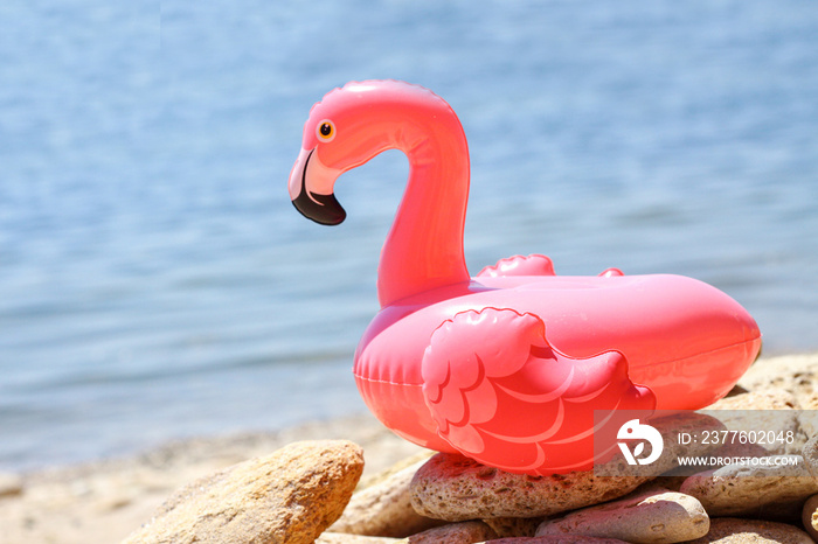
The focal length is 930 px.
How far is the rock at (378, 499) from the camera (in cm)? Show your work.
Edge pixels: (327, 530), (427, 458)
Physical span ≈ 39.3 cm
Apparent span = √((427 − 327)² + (530 − 458)²) = 123 px
Distance = focal length × physical span ÷ apparent span = 930 × 39.3 ÷ 123 = 297.1 cm
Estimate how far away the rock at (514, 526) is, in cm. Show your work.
Edge pixels: (483, 521), (544, 520)
Physical span ≈ 16.8 cm
Apparent span = √((544 − 483)² + (521 − 520)²) = 61 px
Distance = focal length × physical span ÷ apparent span = 930 × 16.8 ÷ 61 = 256.1 cm
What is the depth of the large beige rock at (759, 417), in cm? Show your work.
Edge pixels: (712, 416), (817, 416)
Physical span ≈ 28.9 cm
Apparent span = 817 − 712 = 105 px
Distance = focal length × physical span ÷ apparent span = 930 × 28.9 ÷ 105 = 256.0 cm
